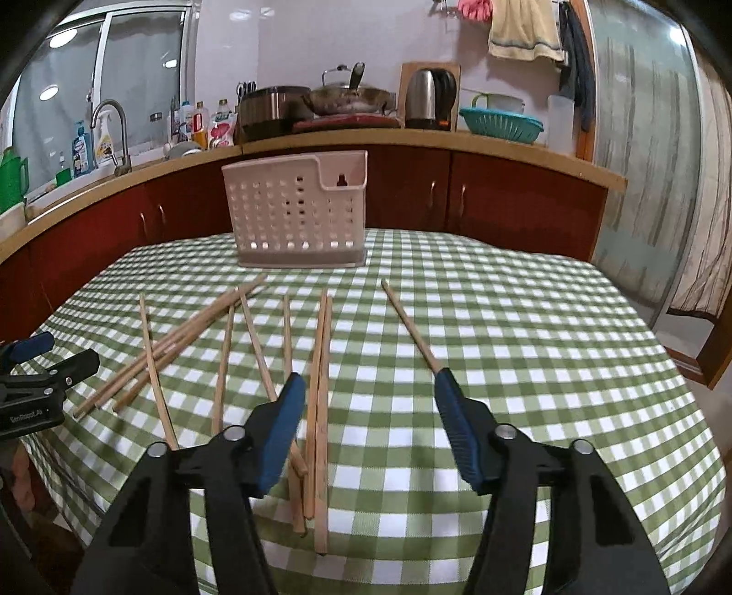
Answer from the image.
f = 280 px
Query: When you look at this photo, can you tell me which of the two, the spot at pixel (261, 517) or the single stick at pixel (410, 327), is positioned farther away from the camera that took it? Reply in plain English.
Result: The single stick at pixel (410, 327) is deeper.
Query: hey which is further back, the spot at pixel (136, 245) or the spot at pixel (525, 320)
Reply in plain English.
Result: It's the spot at pixel (136, 245).
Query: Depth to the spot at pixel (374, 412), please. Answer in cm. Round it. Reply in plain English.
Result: Roughly 18 cm.
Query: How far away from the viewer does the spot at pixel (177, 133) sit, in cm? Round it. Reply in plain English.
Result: Around 87 cm.
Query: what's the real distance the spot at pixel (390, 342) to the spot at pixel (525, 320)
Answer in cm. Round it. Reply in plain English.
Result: Approximately 15 cm.
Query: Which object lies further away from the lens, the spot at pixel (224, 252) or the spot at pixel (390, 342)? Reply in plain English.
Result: The spot at pixel (224, 252), it's more distant.
